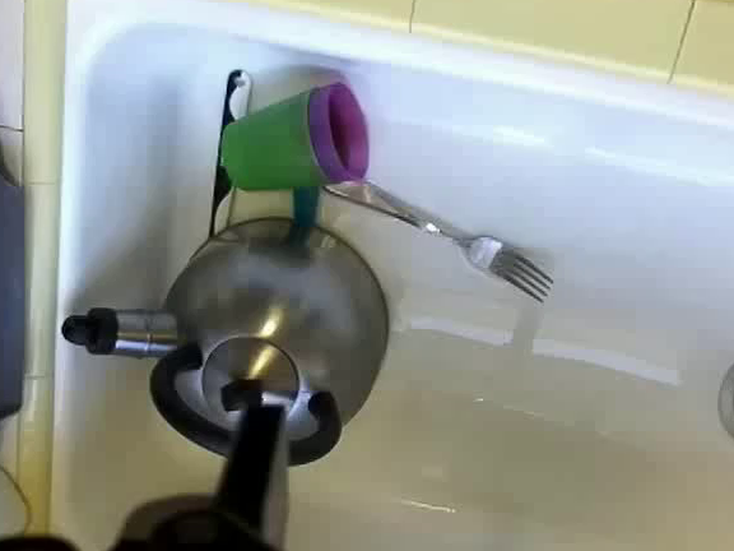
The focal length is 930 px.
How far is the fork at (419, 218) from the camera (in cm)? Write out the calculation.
Physical size: about 19.2 cm
Edges: (347, 181), (551, 287)
Apparent size = sqrt((551 - 347)^2 + (287 - 181)^2) = 230 px
Depth = focal length * physical size / apparent size = 930 * 19.2 / 230 = 77.6 cm
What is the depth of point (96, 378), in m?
0.75
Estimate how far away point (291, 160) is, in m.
0.74
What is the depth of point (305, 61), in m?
0.74
